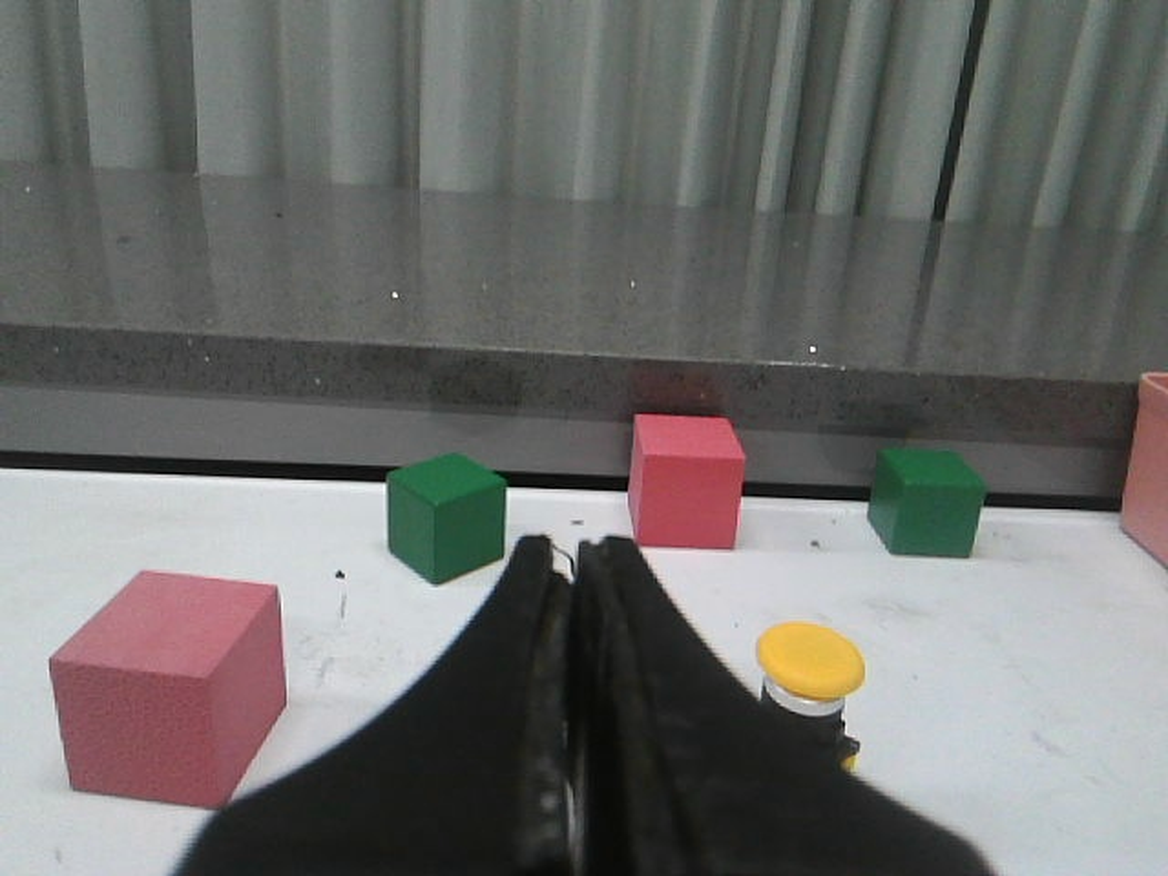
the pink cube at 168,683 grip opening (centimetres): 9.1
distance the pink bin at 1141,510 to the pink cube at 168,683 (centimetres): 54.4
